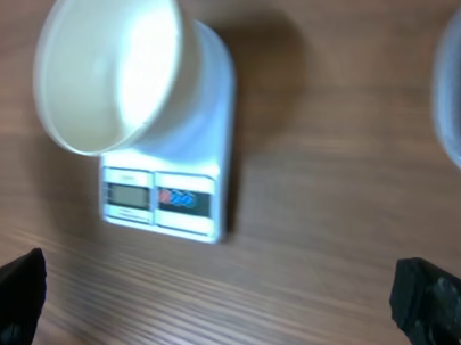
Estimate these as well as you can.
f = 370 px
Input: If the display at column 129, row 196 slid sideways at a constant speed, which way, right or left, would get it out of the photo sooner? Return JSON.
Output: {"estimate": "left"}
Input: Would a gripper nudging the display straight to the image's closest side edge push it right or left? Return JSON.
Output: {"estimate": "left"}
